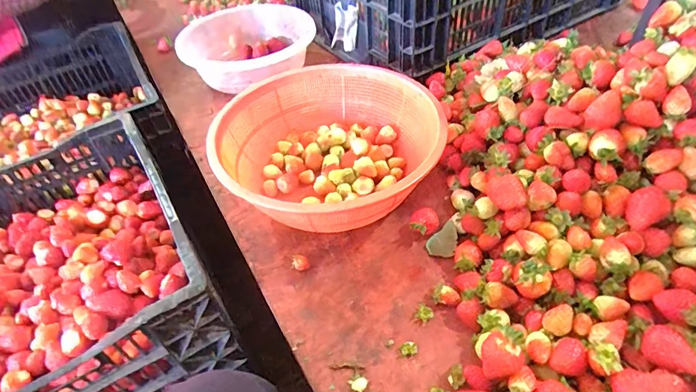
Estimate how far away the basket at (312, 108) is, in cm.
55.7
